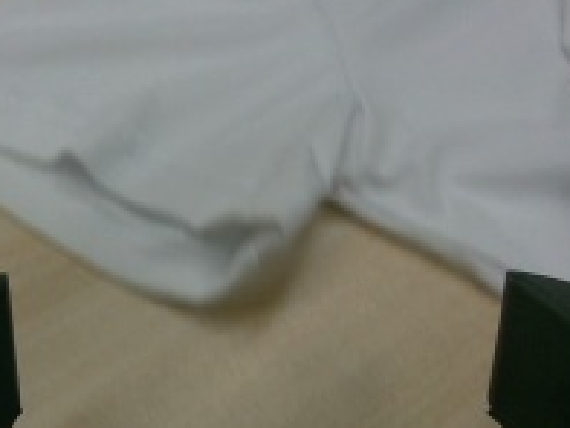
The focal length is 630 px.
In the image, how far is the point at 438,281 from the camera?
0.154m

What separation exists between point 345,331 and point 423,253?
1.19 inches

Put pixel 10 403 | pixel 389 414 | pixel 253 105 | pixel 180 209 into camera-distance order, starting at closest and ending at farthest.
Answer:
pixel 10 403 → pixel 389 414 → pixel 180 209 → pixel 253 105

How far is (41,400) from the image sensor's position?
0.123 metres

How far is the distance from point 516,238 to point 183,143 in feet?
0.291

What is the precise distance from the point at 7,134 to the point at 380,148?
0.332 ft

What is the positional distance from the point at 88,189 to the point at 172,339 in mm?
47

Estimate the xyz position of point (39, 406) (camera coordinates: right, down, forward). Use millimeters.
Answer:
(-51, 40, 122)

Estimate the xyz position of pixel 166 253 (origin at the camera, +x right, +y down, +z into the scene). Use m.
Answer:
(-0.029, 0.009, 0.148)

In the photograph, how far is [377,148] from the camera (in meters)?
0.177

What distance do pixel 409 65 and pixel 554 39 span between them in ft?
0.166

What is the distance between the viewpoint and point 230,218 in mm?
157

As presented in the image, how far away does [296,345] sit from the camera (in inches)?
5.47

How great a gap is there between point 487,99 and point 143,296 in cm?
11.7

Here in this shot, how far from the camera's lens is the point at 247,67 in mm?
191

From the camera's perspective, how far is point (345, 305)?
14.7 centimetres

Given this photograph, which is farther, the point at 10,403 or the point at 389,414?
the point at 389,414

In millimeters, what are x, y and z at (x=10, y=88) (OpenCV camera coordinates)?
(-78, -36, 174)

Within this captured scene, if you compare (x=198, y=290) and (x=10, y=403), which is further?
(x=198, y=290)

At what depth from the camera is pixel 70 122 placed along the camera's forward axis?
0.554 feet

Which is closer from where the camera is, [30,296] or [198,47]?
[30,296]

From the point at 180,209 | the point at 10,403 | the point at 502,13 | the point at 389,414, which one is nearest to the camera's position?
the point at 10,403

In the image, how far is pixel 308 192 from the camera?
0.165 meters
